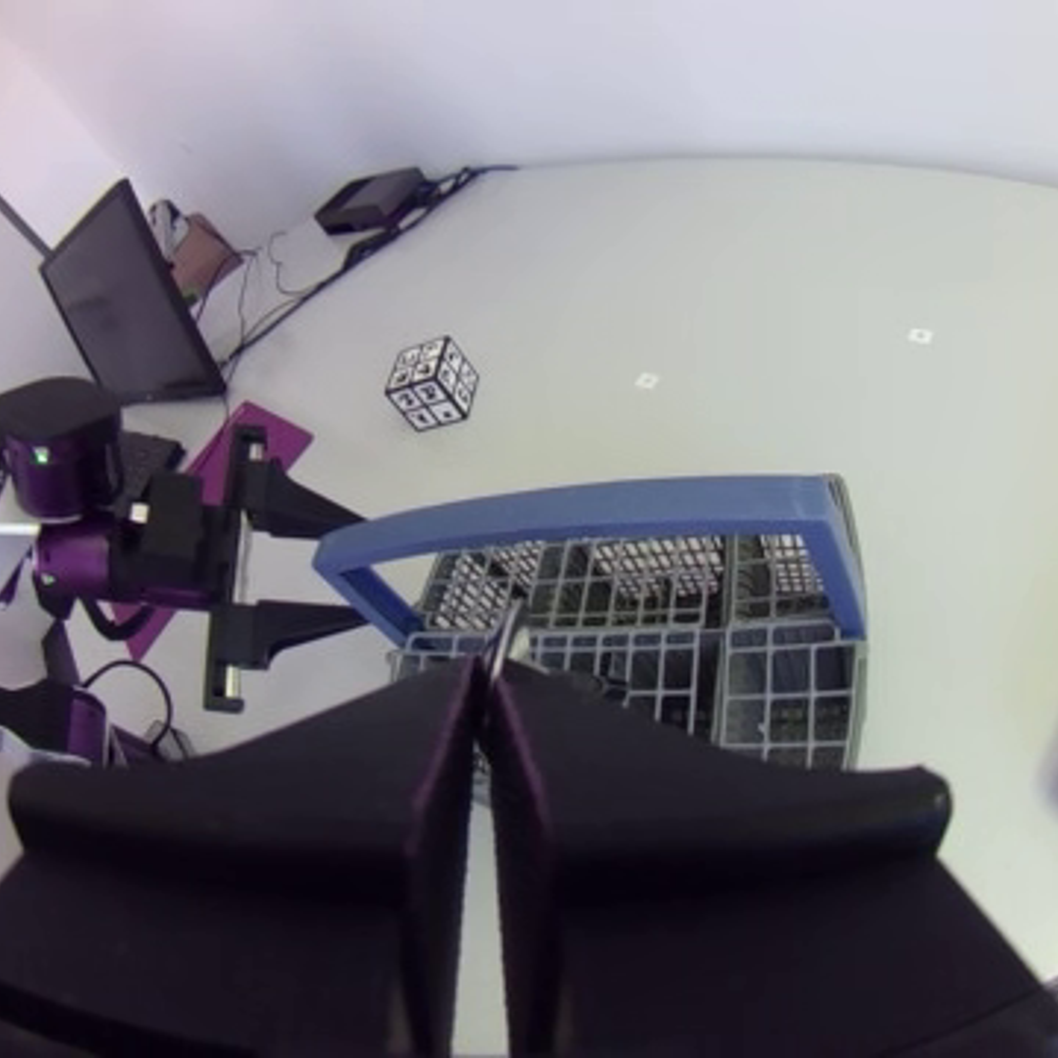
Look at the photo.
If the black-and-white patterned cube seen at (436,377) is going to bump into the handle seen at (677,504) by moving sideways, it has to move which way in the picture, left or right? Answer in JSON. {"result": "right"}
If the black-and-white patterned cube seen at (436,377) and the handle were towed in a line straight toward the camera, would the black-and-white patterned cube seen at (436,377) be in front? Answer in JSON. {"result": "no"}
Making a collage where they overlap and the real depth order is kept, which of the black-and-white patterned cube seen at (436,377) or the handle goes in front? Answer in JSON. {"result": "the handle"}
If this image were projected onto a thin translucent screen, which side of the handle would the black-and-white patterned cube seen at (436,377) seem to be on, left or right, to someone standing beside the projector? Answer in JSON. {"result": "left"}
